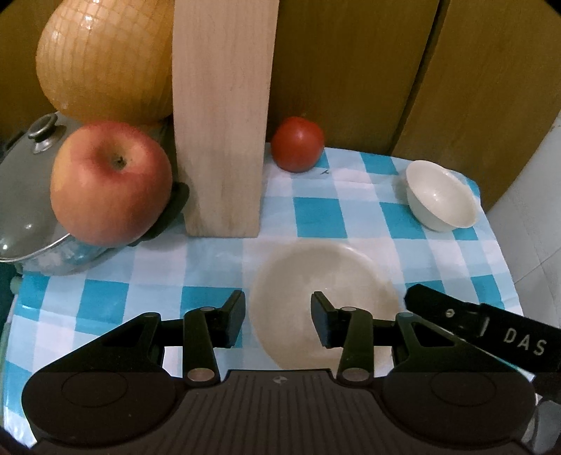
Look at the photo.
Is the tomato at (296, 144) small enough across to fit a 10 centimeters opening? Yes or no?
yes
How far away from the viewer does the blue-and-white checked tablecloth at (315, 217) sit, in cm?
28.3
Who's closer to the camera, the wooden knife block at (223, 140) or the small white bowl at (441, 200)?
wooden knife block
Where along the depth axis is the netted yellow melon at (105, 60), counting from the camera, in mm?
119
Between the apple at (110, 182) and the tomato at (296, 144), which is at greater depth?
tomato
